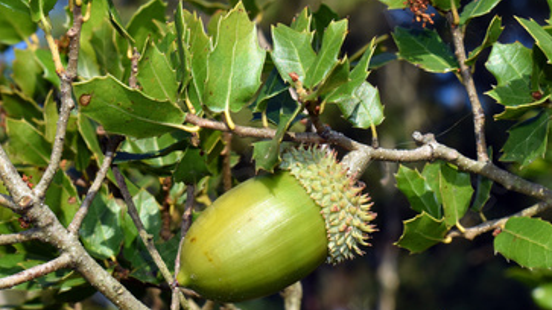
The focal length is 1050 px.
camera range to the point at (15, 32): 8.3 inches.
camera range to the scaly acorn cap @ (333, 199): 6.4 inches.
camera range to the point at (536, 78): 7.2 inches.
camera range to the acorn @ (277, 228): 6.2 inches.
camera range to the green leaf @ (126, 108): 6.1 inches.
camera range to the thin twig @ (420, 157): 6.7 inches.
